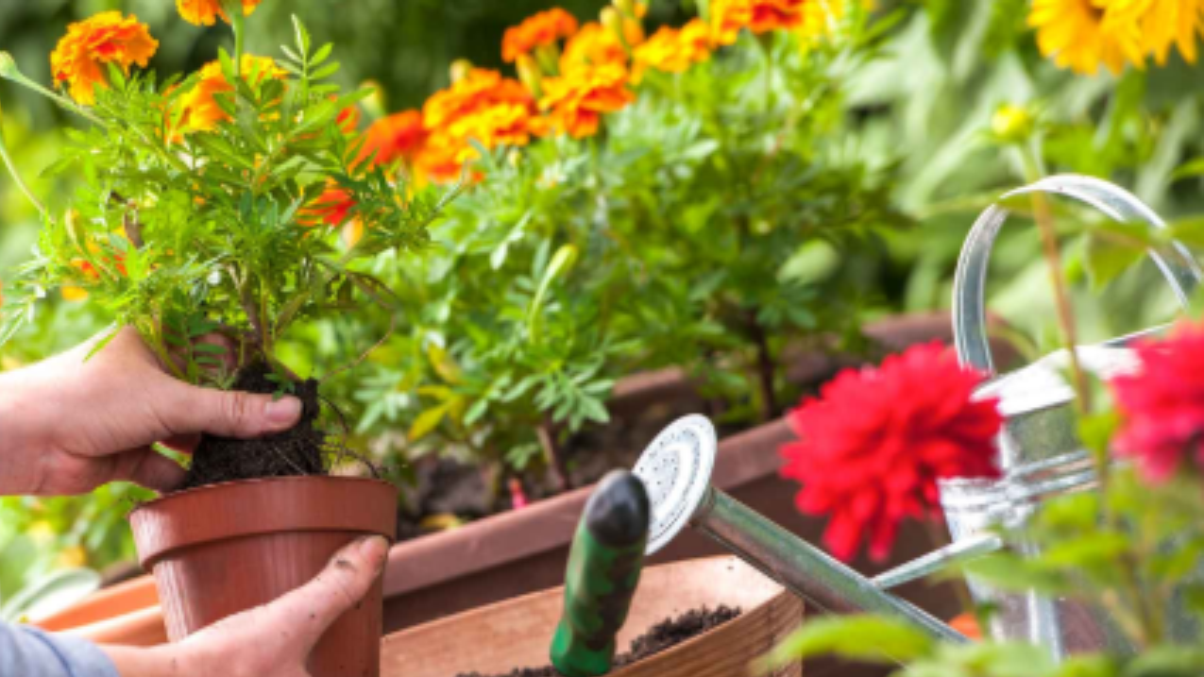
Prompt: Find out if the small clay pot @ 270,562 is farther than 240 cm from the camera
Response: No.

Prompt: Distance of pixel 415,228 from the lens? In centimeters, please.
Response: 110.6 cm.

Prompt: Say the depth of pixel 851,514. In centimeters, please.
Response: 76.8 cm.

Prompt: What distance separates pixel 808,188 from the camera? In centimeters, please.
Response: 152.0 cm.

